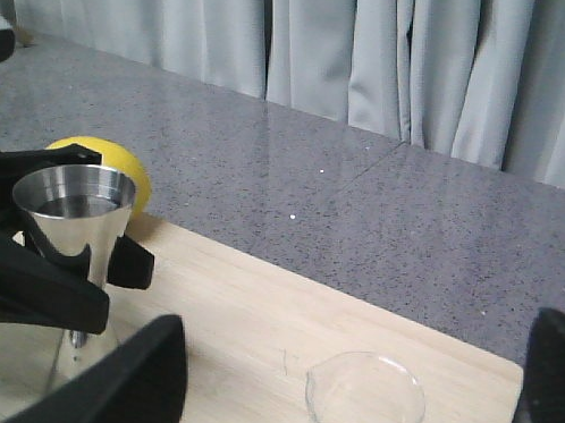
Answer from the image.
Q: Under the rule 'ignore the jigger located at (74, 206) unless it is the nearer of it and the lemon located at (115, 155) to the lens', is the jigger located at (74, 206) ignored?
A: No.
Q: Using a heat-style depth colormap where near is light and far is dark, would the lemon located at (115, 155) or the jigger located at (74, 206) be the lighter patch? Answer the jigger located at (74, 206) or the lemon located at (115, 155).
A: The jigger.
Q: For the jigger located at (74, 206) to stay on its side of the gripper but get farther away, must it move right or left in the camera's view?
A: Left.
